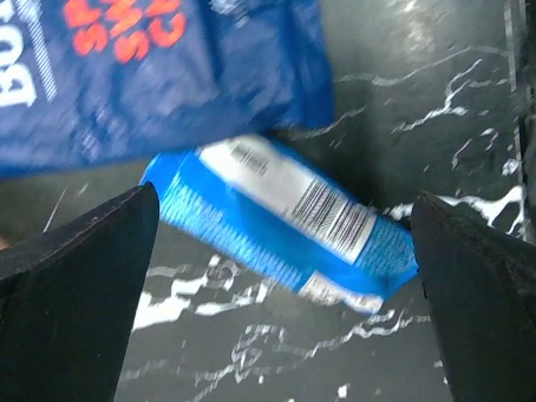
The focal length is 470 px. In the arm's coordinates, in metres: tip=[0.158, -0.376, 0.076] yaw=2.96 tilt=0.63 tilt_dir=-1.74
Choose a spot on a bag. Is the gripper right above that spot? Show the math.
Bag: at (242, 193)
Where the gripper would land: (284, 163)
Offset right in the image ≈ -0.017 m
Offset up in the image ≈ -0.012 m
Image right, in the arm's axes = (cos(yaw), sin(yaw)) = (cos(2.96), sin(2.96)) = (-0.984, 0.181)
Image up, in the arm's axes = (-sin(yaw), cos(yaw)) = (-0.181, -0.984)
Move = offset right × image right + offset up × image up = -0.017 × (-0.984, 0.181) + (-0.012) × (-0.181, -0.984) = (0.019, 0.009) m
Target = tip + move = (0.158, -0.376) + (0.019, 0.009) = (0.177, -0.367) m
Distance to move = √(0.019² + 0.009²) = 0.021 m
Lined up (within 0.02 m)? 0.021 ≥ 0.02, so no
